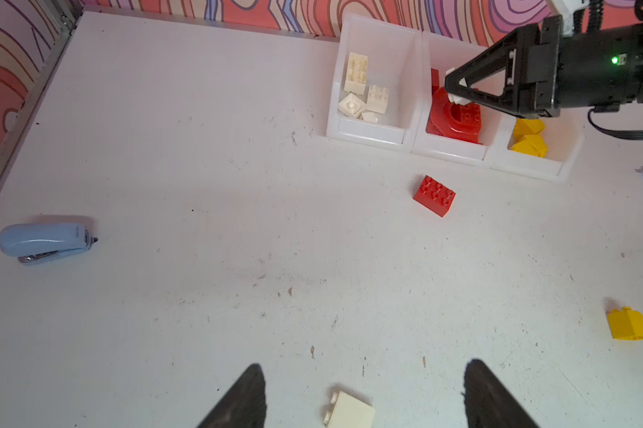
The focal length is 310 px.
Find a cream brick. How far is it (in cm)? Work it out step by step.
Pixel: (351, 417)
Edges: (325, 407), (371, 426)
Apparent size = √((371 - 325)² + (426 - 407)²) = 50 px
Actual size ≈ 4.6 cm
Depth = focal length · actual size / apparent size = 310 · 4.6 / 50 = 28.5 cm
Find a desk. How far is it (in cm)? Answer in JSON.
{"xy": [204, 177], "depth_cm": 38.1}
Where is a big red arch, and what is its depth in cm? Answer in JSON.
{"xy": [449, 122], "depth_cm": 45.2}
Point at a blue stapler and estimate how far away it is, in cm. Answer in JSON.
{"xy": [46, 243], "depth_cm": 28.6}
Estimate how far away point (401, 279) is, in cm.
37.3
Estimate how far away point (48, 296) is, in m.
0.295
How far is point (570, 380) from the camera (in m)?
0.358
